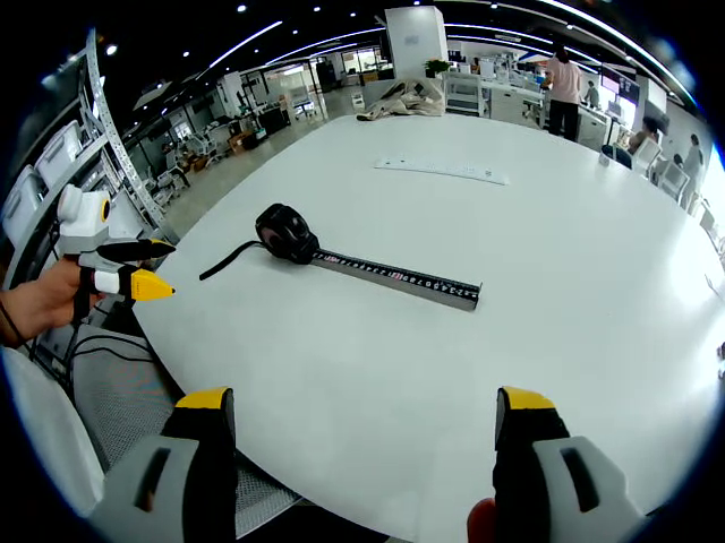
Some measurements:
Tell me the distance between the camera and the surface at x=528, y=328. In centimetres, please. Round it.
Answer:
23
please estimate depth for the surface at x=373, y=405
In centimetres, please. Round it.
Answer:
21
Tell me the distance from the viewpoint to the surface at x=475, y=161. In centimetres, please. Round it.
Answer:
48
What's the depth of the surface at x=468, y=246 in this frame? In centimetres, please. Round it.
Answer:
32
